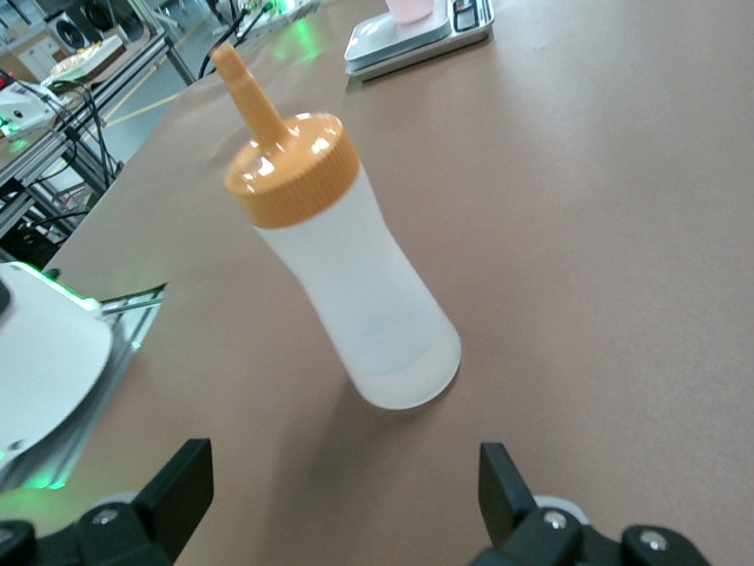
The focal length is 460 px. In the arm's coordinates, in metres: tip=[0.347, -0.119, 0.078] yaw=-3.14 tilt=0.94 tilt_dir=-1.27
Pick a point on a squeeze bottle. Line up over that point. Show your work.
Squeeze bottle: at (354, 296)
Spot straight below the gripper: (423, 518)
Error right in the image ≈ 0.003 m
Error up in the image ≈ 0.069 m
Image right, in the arm's axes = (cos(yaw), sin(yaw)) = (cos(-3.14), sin(-3.14)) = (-1.000, -0.002)
Image up, in the arm's axes = (-sin(yaw), cos(yaw)) = (0.002, -1.000)
Move = error right * image right + error up * image up = 0.003 * (-1.000, -0.002) + 0.069 * (0.002, -1.000) = (-0.003, -0.069) m
Goal = tip + move = (0.347, -0.119) + (-0.003, -0.069) = (0.344, -0.188) m
Distance to move = sqrt((-0.003)^2 + (-0.069)^2) = 0.069 m
Already lined up (within 0.02 m)? 0.069 >= 0.02, so no
